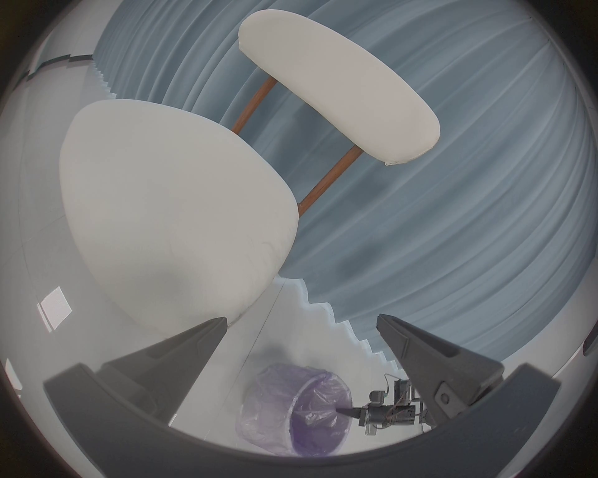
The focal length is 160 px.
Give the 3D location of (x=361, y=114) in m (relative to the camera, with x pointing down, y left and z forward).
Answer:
(-0.222, -0.111, 0.231)

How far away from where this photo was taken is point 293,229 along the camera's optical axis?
26.9 cm

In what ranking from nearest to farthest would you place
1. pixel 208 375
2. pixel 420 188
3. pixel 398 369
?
pixel 208 375
pixel 420 188
pixel 398 369

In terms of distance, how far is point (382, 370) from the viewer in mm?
813

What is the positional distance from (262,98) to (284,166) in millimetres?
236

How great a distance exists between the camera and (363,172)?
50.8 cm

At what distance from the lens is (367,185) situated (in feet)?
1.645

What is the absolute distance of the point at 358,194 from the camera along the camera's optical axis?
526mm

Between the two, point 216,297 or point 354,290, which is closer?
point 216,297

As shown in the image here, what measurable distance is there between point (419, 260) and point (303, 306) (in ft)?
1.879

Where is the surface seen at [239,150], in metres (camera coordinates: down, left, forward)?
(-0.183, 0.123, 0.293)

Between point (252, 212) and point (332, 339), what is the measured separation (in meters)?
0.796

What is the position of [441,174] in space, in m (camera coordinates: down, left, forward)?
(-0.215, -0.467, 0.398)

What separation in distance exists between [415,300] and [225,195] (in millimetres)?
897

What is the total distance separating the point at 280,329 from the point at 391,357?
927 mm

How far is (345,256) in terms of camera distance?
67.4 centimetres

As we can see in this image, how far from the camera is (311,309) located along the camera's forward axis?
0.771 metres

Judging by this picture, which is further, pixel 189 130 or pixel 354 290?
pixel 354 290

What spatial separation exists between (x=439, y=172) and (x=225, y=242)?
2.034ft

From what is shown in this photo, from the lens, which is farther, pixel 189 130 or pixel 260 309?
pixel 260 309

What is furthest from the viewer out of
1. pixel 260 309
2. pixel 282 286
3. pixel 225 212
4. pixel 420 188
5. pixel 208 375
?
pixel 282 286

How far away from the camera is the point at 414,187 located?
44.0 centimetres

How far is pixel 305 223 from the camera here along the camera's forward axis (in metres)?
0.650
